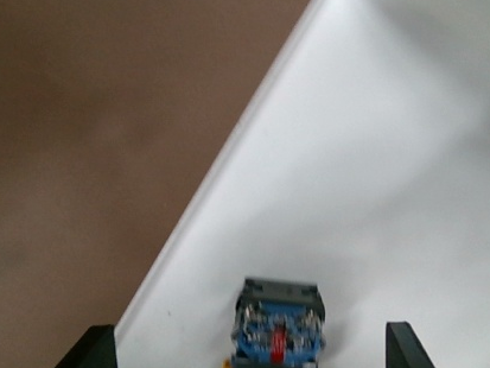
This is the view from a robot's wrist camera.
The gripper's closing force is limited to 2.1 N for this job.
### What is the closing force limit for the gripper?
2.1 N

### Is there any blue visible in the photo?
Yes, there is.

### fingertips to the spot at (275, 340) under 4 cm?
no

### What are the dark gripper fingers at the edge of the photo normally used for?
Grasping and holding objects

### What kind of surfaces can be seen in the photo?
There is a smooth white surface next to a plain brown one.

